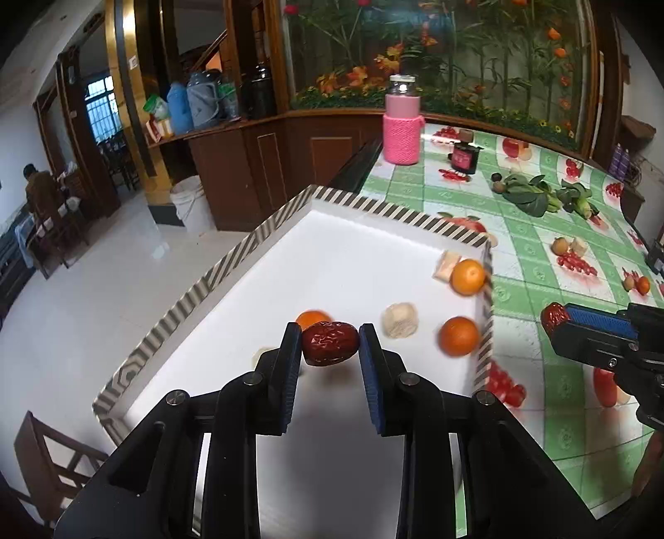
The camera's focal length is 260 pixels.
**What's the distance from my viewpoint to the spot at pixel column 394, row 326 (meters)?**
0.187 meters

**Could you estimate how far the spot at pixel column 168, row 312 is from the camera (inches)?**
6.5 inches

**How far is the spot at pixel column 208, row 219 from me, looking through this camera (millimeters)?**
1681 millimeters

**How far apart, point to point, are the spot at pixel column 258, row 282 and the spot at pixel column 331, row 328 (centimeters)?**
14.2 centimeters

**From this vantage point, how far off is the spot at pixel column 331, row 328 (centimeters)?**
11.3 centimeters

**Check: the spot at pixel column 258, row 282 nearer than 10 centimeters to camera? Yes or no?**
no

